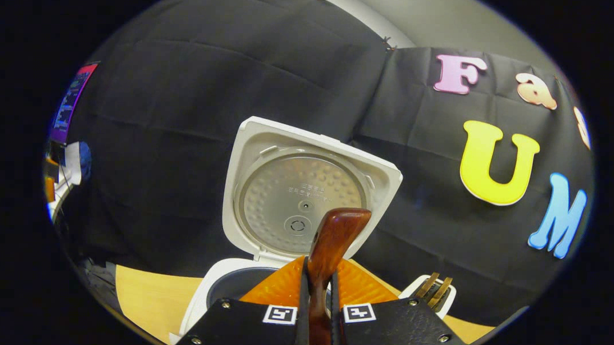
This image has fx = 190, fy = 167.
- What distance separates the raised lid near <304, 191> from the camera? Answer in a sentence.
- Looking through the camera, the raised lid near <304, 191> is about 25.0cm away.
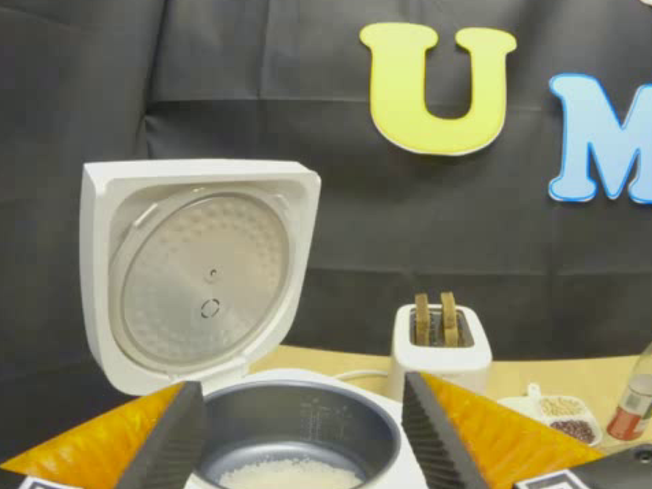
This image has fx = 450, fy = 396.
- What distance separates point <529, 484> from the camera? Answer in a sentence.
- Looking through the camera, point <529, 484> is about 7.3cm away.
